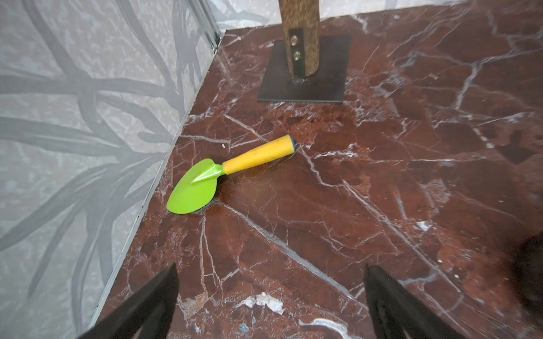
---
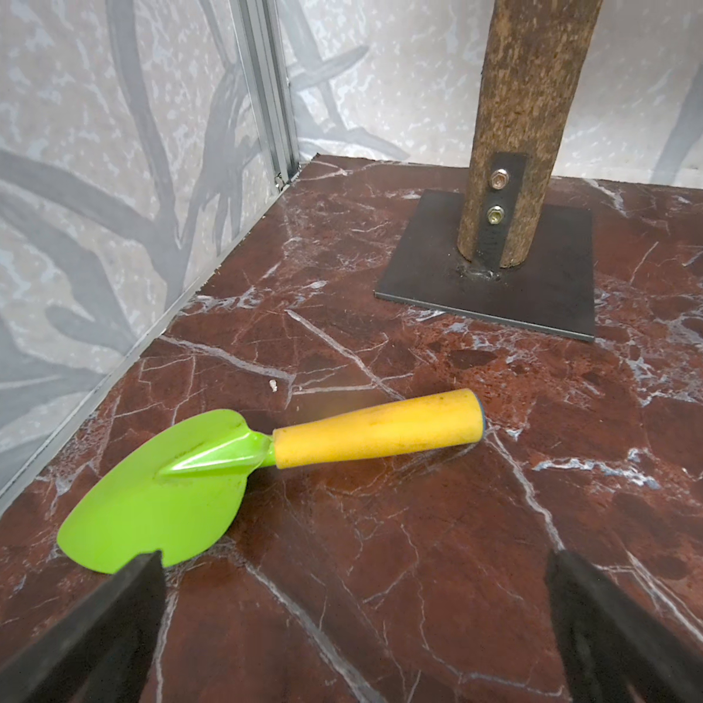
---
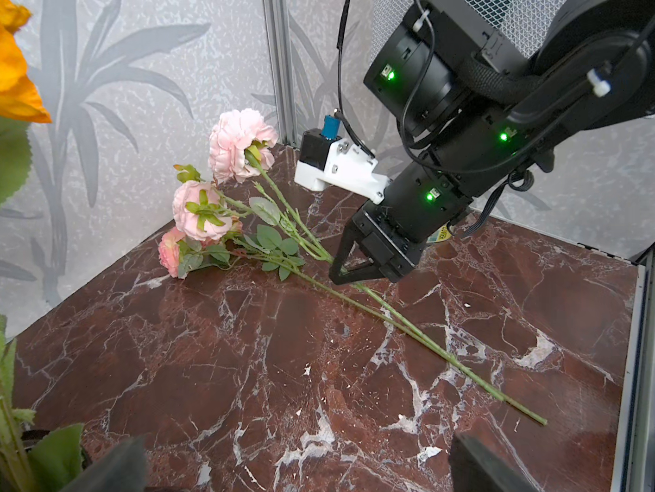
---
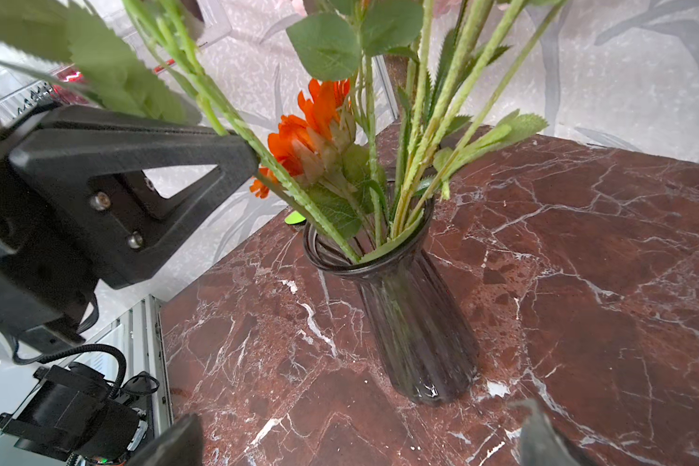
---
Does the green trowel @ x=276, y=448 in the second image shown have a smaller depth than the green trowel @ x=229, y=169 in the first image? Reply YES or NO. YES
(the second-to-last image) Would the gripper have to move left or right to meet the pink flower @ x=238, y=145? left
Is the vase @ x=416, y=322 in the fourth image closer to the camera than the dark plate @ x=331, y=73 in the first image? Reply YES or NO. YES
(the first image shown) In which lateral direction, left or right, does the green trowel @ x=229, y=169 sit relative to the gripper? left
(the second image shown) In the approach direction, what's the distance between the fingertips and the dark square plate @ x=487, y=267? 21.3 cm
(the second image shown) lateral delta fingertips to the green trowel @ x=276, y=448 left 3.6 cm
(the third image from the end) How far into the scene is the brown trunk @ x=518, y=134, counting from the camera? 22.1 cm
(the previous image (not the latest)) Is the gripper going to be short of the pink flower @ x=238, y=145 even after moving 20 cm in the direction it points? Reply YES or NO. YES
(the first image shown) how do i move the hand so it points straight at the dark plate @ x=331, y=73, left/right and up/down right 10.0 cm; up 7.7 cm
